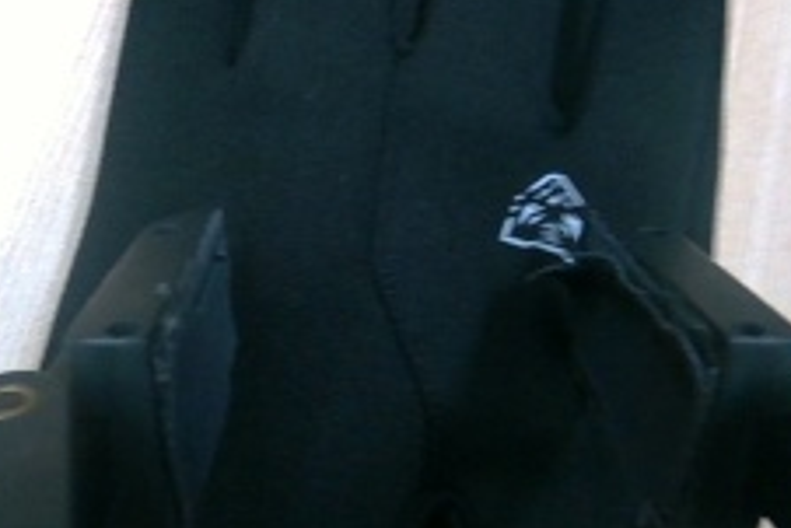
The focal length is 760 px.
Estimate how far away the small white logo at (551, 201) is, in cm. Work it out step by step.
Physical size ≈ 1.2 cm
Endpoints: (539, 245), (559, 175)
Size in pixels = √((559 − 539)² + (245 − 175)²) = 73 px
Distance = focal length × physical size ÷ size in pixels = 760 × 1.2 ÷ 73 = 12.5 cm
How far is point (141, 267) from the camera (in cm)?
8.7
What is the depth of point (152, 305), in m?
0.078
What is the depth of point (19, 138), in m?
0.133
